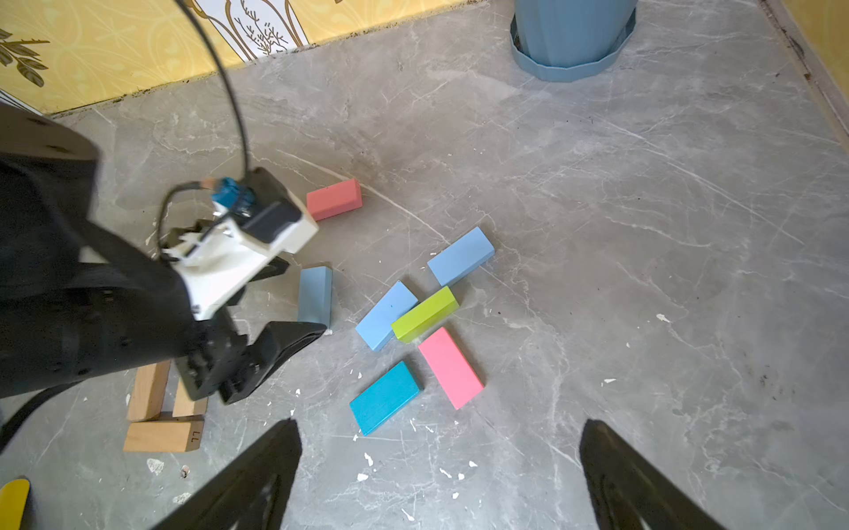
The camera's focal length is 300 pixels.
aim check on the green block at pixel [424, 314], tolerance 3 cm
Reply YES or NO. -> NO
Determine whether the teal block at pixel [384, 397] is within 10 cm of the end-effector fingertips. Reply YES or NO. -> NO
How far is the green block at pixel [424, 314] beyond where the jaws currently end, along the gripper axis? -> In the gripper's forward direction, the gap from the tips to the green block at pixel [424, 314] measures 15 cm.
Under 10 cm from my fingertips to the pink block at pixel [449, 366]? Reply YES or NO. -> NO
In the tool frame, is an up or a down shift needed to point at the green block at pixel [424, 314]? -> In the tool frame, the vertical direction toward the green block at pixel [424, 314] is down.
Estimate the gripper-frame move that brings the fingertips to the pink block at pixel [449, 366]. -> In gripper coordinates, the offset from the fingertips to the pink block at pixel [449, 366] is 1 cm right, 10 cm down and 13 cm forward.
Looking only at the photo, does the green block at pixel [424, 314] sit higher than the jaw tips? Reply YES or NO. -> YES.
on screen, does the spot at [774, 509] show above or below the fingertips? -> In the photo, the spot at [774, 509] is below the fingertips.
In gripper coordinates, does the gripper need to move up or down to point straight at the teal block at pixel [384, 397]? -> To aim directly at the teal block at pixel [384, 397], the end effector must shift, in its own frame, down.
